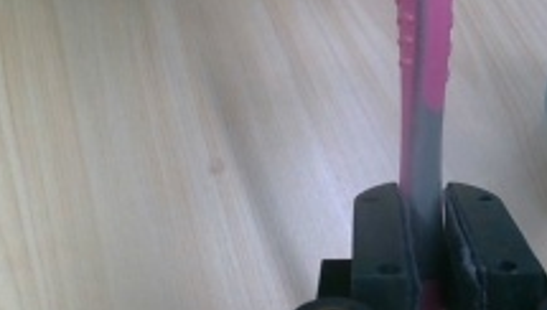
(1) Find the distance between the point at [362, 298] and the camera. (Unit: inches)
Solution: 2.9
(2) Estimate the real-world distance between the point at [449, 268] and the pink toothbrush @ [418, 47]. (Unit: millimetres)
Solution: 35
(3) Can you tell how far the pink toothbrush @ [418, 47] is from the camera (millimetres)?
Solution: 79
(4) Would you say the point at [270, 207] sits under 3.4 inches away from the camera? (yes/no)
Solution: No
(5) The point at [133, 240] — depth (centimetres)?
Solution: 19.1
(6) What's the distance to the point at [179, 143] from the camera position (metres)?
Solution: 0.210
